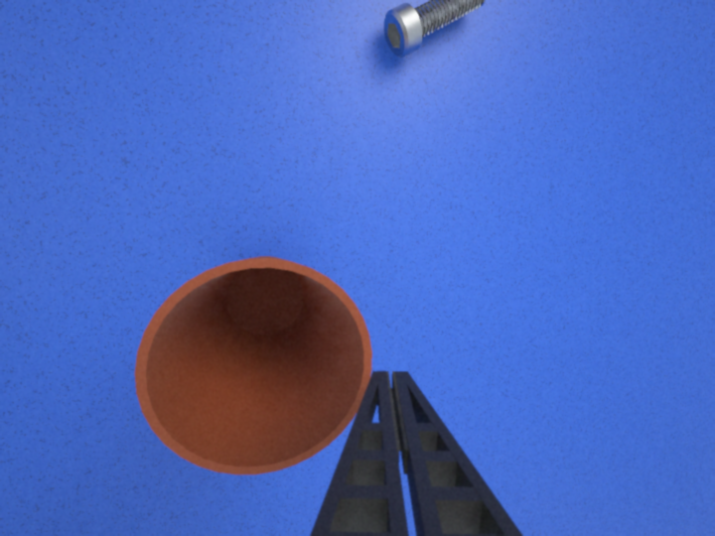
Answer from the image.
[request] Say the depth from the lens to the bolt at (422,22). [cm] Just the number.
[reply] 19.6
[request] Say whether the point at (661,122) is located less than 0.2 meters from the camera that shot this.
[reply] No
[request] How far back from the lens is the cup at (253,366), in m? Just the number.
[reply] 0.176
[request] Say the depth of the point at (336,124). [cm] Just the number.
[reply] 21.0
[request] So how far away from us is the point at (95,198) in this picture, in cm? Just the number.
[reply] 18.4
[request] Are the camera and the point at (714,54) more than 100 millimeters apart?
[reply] Yes
